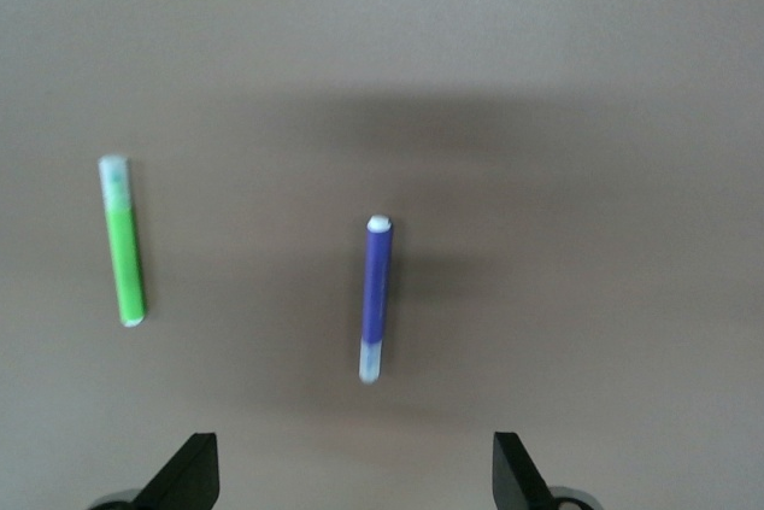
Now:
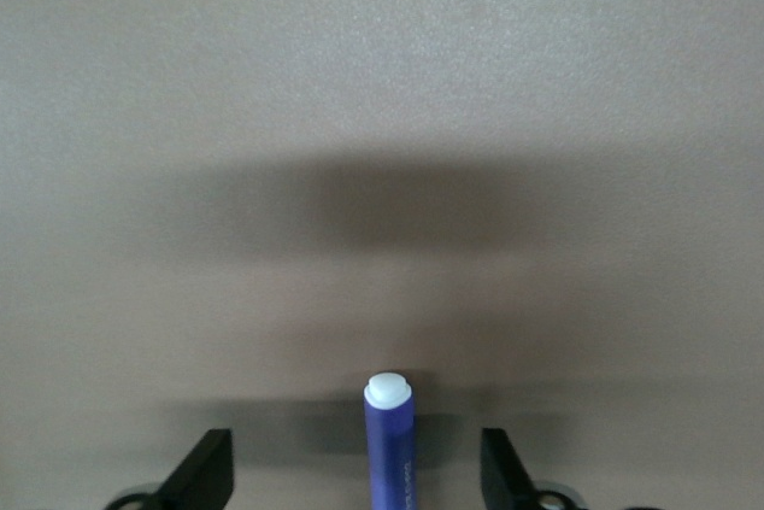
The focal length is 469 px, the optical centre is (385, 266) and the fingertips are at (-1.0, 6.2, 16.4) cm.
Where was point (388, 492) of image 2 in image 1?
[373, 285]
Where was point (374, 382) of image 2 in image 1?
[372, 220]
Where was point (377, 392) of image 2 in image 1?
[374, 224]
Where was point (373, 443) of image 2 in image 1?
[368, 254]
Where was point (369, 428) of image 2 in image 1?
[367, 245]
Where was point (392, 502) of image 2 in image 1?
[374, 292]
